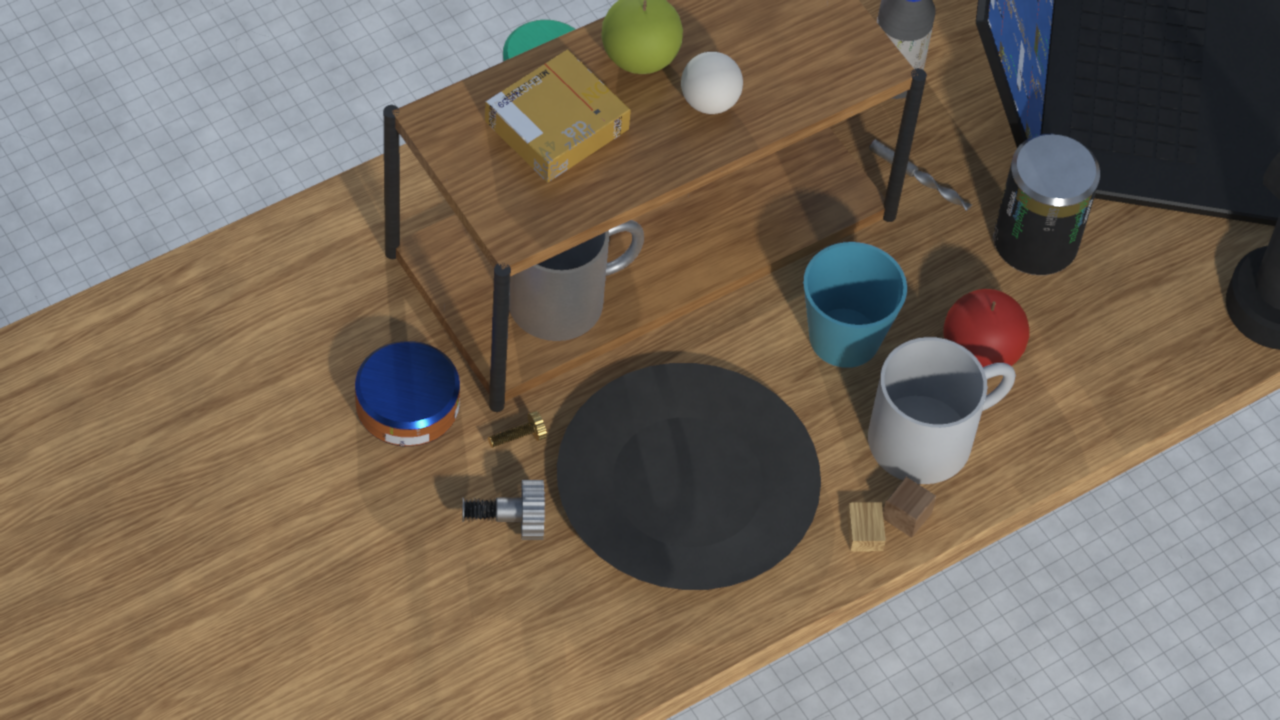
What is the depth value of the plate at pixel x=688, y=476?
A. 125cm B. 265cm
B
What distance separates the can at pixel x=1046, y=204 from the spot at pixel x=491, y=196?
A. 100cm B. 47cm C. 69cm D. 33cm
B
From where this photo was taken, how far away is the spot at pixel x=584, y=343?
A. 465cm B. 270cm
B
